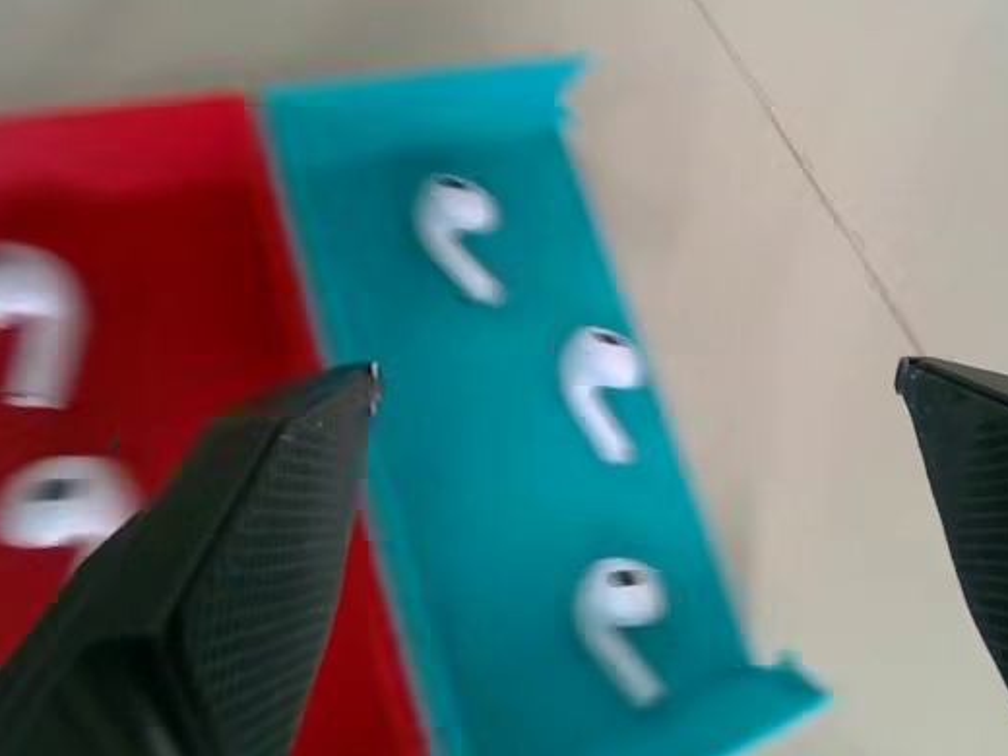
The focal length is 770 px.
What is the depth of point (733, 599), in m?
0.204
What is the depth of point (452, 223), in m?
0.205
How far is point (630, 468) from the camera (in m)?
0.209
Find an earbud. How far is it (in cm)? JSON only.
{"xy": [623, 590], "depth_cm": 19.0}
